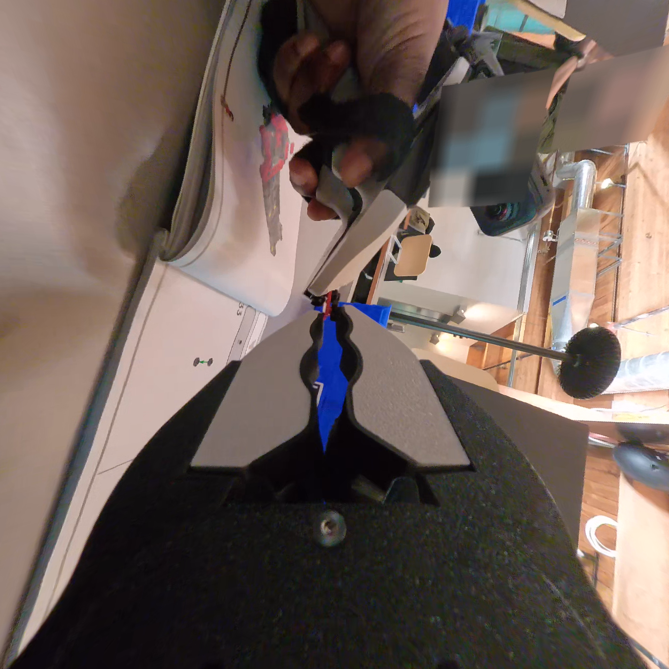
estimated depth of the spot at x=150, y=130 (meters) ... 0.102
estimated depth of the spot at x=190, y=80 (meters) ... 0.113
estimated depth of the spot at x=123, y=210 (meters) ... 0.101
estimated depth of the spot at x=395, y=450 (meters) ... 0.066
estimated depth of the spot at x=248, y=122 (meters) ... 0.149
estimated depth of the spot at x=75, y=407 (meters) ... 0.104
